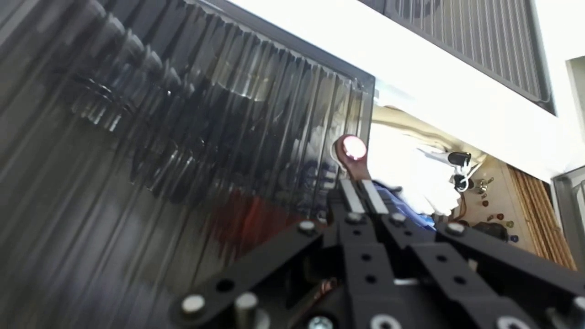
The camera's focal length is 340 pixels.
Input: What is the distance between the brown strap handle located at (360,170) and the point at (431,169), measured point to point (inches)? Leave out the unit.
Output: 6.1
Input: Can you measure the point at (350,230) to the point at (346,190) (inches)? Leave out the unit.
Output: 1.5
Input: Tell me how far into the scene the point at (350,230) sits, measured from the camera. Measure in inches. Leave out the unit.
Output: 4.8
